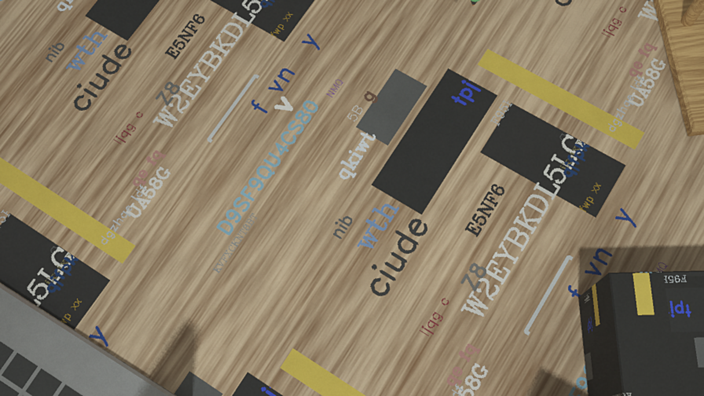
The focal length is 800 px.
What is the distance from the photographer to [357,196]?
21.14 inches

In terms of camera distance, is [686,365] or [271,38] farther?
[271,38]

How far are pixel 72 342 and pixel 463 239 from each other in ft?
0.84

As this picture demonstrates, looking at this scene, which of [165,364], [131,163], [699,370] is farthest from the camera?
[131,163]

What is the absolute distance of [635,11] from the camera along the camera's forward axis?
0.57 metres

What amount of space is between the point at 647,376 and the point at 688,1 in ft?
0.91

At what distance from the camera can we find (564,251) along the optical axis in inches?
20.48

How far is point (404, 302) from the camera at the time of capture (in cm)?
51.4

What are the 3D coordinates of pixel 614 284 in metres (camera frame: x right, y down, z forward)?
(0.143, 0.047, 0.437)

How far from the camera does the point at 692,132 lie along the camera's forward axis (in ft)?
1.74

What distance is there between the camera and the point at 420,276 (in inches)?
20.43

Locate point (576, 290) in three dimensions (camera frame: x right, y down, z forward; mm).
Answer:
(143, 59, 512)

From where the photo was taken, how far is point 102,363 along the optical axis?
0.50 m

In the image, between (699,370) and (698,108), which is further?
(698,108)

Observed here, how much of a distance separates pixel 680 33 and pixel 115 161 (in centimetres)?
39.6

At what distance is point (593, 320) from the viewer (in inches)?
18.68

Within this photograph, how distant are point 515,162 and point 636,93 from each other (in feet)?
0.32

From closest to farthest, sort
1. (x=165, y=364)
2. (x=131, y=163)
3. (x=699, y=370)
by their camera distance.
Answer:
(x=699, y=370)
(x=165, y=364)
(x=131, y=163)

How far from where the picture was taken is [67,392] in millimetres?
493

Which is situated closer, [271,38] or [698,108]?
[698,108]

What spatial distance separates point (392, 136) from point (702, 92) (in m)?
0.21

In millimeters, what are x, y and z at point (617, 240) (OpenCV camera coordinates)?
(172, 28, 521)
